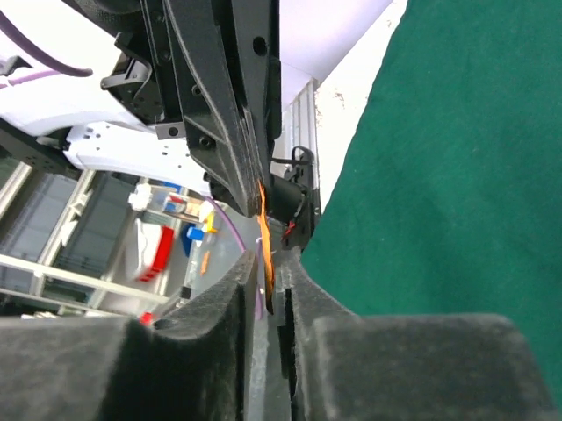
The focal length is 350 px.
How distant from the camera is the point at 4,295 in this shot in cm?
215.7

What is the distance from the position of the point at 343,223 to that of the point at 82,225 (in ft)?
6.113

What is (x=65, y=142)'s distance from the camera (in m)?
0.438

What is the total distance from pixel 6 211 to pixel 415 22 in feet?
6.882

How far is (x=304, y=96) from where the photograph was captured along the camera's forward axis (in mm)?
681

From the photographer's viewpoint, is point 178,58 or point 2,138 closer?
point 178,58

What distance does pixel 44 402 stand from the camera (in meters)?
0.029

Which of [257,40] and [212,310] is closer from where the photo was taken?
[212,310]

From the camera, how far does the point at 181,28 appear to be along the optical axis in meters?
0.158

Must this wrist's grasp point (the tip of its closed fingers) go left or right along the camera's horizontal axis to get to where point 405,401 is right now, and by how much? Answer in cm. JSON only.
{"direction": "right", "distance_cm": 1.7}

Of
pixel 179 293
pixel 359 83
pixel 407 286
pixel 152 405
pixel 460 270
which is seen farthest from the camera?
pixel 179 293

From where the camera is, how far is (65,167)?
17.83 inches

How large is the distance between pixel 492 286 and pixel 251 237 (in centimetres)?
45.8

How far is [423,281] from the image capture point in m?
0.293

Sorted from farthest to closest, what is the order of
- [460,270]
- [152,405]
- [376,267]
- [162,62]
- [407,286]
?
[376,267]
[407,286]
[460,270]
[162,62]
[152,405]

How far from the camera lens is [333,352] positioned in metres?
0.032

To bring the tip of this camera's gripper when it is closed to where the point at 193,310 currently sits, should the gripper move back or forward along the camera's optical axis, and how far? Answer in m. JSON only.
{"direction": "back", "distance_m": 0.068}

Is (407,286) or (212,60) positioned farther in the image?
(407,286)

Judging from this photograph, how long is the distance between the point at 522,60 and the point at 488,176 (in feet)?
0.349

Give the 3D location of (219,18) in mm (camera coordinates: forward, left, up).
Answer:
(164, 30, 93)

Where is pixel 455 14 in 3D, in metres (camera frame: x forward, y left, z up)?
(0.377, -0.190, 0.218)

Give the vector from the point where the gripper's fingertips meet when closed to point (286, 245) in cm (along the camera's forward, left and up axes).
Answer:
(37.2, -1.3, -3.2)

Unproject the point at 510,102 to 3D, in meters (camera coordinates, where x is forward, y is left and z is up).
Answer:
(0.283, -0.189, 0.091)

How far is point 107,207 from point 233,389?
84.68 inches

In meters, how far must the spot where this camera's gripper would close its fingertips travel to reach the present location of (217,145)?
0.081

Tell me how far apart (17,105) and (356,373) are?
1.544ft

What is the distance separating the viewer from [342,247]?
40.2cm
